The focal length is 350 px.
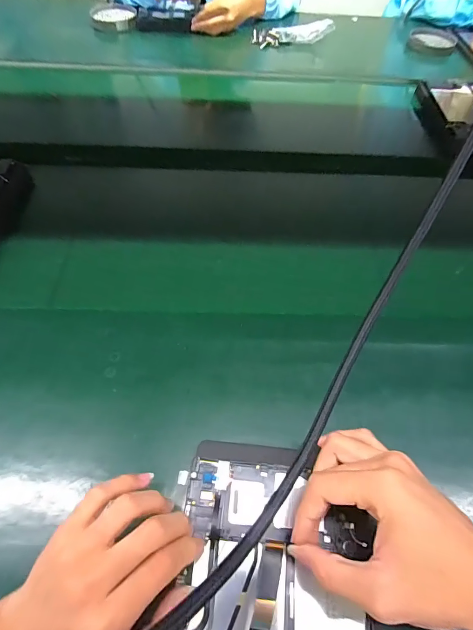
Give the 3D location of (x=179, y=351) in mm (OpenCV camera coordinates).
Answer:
(-66, 42, 401)

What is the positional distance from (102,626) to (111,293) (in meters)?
0.328

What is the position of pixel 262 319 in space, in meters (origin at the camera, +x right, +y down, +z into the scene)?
(0.032, 0.006, 0.427)

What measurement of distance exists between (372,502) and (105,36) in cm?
110.5

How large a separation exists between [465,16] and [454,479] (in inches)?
44.32

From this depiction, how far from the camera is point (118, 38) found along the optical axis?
85.7 centimetres

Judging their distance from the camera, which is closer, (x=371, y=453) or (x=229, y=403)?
(x=371, y=453)

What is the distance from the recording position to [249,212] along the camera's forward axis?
2.389 feet

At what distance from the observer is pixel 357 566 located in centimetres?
22.4

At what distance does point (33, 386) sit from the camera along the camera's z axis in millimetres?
371

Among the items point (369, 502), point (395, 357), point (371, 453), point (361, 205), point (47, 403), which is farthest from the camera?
point (361, 205)

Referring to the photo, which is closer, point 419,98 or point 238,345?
point 238,345

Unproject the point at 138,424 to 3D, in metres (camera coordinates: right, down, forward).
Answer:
(-0.101, 0.113, 0.356)

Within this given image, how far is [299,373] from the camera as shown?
0.385m

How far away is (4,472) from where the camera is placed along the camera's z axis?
0.329 metres

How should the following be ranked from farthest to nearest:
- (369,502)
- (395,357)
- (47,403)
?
(395,357) → (47,403) → (369,502)

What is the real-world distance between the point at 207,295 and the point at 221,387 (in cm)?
12.7

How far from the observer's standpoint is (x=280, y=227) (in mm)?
740

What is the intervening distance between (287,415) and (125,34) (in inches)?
38.98

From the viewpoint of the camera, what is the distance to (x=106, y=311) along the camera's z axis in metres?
0.420

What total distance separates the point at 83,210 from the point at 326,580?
0.614 meters

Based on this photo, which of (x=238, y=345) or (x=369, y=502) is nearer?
(x=369, y=502)

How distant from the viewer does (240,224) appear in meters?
0.738
